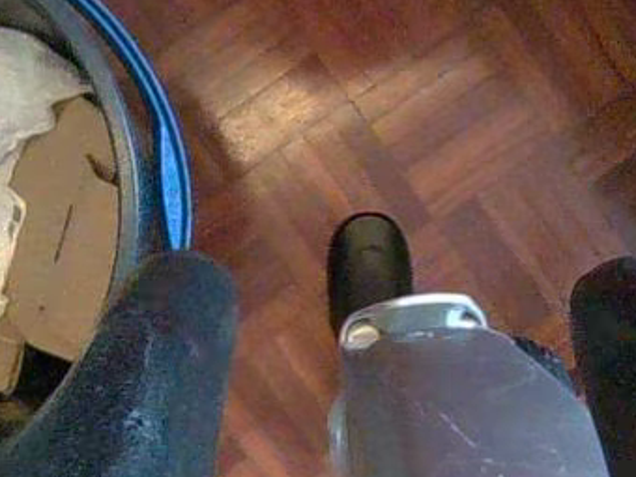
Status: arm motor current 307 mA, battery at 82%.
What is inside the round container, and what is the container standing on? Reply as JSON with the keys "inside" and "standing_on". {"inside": ["brown cardboard", "crumpled whitish material"], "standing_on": "wooden floor"}
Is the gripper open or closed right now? It's open.
How long would a straight line from the dark bin at 133,159 to the surface at 513,118 be? 38.7 centimeters.
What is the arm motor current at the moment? 307 mA
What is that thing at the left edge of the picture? It's a dark round bin with a blue rim.
i need the depth for the dark bin at 133,159 35.2 centimeters.
Depth to the surface at 324,83, please. 64.6 centimeters.
